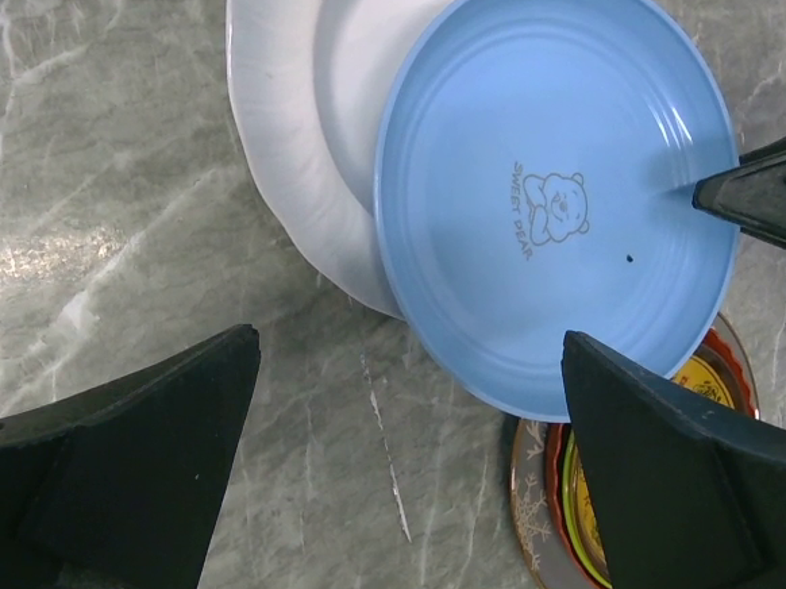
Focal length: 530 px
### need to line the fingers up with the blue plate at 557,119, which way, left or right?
Right

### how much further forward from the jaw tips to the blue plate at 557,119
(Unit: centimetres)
13.8 cm

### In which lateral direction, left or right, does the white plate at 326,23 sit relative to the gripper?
Left

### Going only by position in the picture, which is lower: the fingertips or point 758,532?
Point 758,532

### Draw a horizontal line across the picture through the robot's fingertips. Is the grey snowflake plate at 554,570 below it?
Yes

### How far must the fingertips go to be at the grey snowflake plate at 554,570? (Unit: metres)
0.215 m

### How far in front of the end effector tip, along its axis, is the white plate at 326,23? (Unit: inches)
4.8 in

